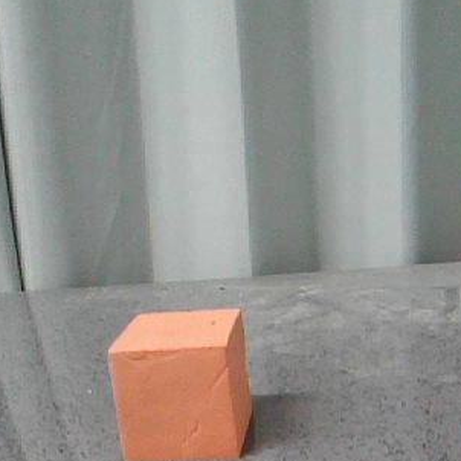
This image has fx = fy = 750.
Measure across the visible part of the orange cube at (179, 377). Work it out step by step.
True span ≈ 8.3 cm
Edges: (175, 311), (185, 459)
Span in pixels = sqrt((185 - 175)^2 + (459 - 311)^2) = 148 px
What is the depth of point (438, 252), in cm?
74.3
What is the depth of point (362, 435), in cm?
40.1
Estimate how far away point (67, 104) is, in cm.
69.3
